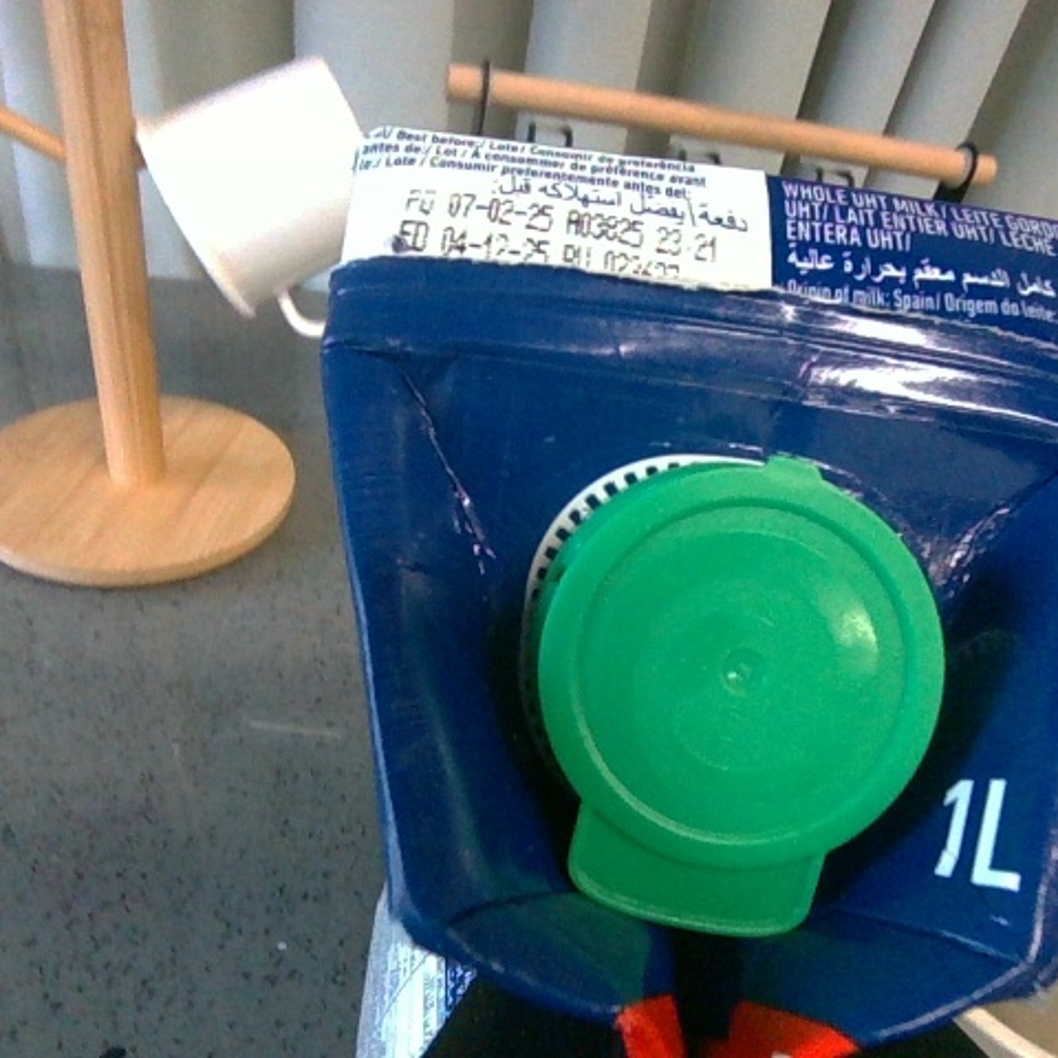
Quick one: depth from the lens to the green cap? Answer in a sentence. It's about 6.9 centimeters away.
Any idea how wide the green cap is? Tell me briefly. Close to 3.2 centimeters.
